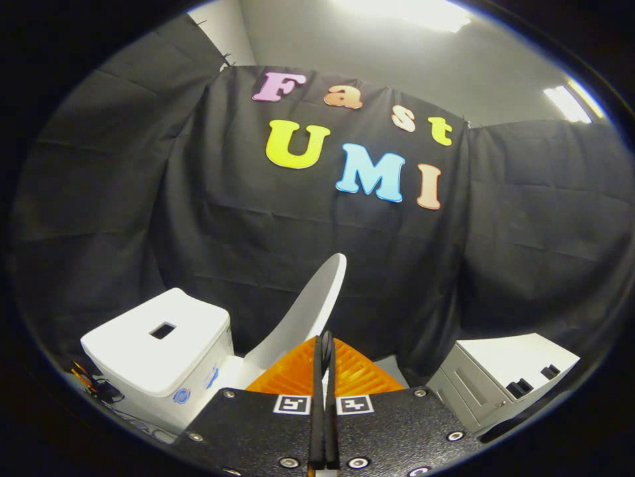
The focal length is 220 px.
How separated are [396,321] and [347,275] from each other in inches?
19.30

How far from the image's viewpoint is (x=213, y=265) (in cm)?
96.0

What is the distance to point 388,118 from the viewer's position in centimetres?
111.9

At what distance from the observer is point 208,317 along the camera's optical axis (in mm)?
431

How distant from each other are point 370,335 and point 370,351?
0.489 feet

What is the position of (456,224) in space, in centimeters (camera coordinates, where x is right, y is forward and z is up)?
(84.8, 113.7, 10.5)

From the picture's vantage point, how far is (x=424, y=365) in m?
1.035

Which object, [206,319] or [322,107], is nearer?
[206,319]

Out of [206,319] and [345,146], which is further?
[345,146]

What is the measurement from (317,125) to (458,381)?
4.646 feet

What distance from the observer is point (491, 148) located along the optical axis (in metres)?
1.029

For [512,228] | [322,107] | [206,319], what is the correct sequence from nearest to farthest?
[206,319] < [512,228] < [322,107]

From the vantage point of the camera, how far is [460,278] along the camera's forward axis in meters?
1.063

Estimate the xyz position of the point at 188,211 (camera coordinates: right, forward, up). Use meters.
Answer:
(-0.628, 0.911, 0.154)

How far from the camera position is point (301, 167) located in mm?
1029

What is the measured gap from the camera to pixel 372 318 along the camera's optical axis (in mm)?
1117

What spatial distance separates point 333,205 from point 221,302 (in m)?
0.790

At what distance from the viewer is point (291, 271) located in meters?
1.024

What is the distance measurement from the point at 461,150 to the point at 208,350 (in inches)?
70.46

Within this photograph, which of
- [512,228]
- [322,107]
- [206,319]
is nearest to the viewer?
[206,319]

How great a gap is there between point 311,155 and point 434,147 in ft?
2.744

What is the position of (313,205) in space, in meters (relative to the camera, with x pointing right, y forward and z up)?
(-0.019, 1.036, 0.185)

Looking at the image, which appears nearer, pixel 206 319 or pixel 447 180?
pixel 206 319
